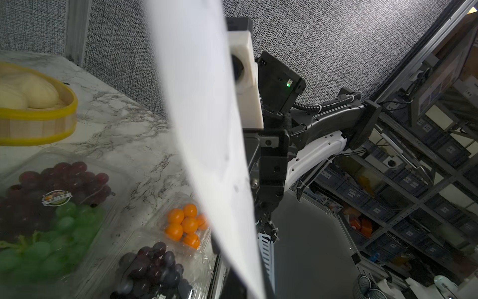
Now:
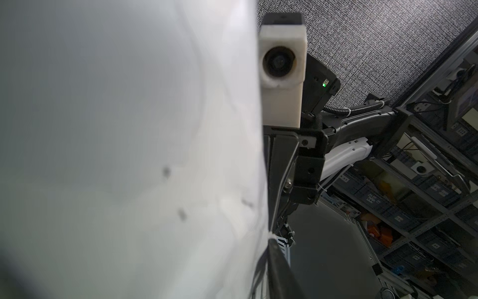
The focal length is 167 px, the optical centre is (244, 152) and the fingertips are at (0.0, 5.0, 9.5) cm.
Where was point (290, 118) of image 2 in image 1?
[252, 120]
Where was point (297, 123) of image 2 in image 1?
[260, 124]
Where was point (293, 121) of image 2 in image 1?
[256, 123]
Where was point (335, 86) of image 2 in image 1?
[300, 86]
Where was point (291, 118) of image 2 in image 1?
[253, 120]
